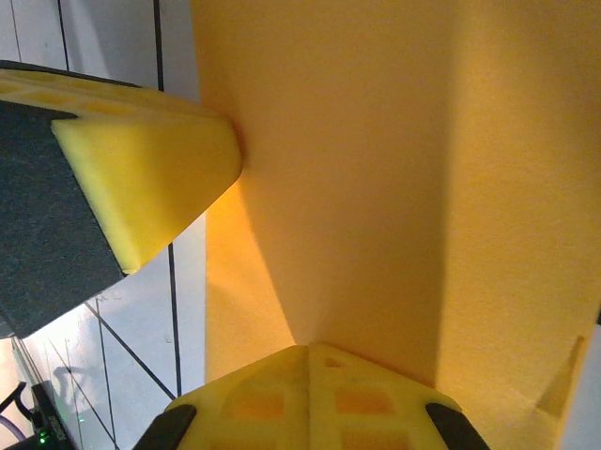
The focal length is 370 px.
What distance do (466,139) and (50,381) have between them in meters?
0.51

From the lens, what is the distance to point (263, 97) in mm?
92

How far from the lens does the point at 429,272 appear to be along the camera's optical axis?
6.9cm

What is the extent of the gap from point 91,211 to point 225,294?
0.179ft

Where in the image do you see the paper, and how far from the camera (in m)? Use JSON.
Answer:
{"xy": [357, 187], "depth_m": 0.077}

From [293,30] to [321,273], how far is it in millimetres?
55

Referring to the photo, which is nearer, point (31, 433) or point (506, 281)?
point (506, 281)

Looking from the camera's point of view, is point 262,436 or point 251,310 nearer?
point 262,436

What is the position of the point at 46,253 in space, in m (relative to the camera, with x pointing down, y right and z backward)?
(0.005, -0.054, -0.078)

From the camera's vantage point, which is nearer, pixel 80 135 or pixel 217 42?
pixel 80 135

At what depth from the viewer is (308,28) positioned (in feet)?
0.26

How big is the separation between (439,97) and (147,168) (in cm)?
5.8

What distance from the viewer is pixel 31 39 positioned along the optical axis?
0.734 ft

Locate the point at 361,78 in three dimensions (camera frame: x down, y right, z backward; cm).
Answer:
(-2.9, 1.2, -7.2)

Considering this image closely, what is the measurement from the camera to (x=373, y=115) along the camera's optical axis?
7.1cm

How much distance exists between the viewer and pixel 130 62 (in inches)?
5.45

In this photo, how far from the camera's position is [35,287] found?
0.08 meters

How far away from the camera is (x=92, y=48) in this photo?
0.16 metres
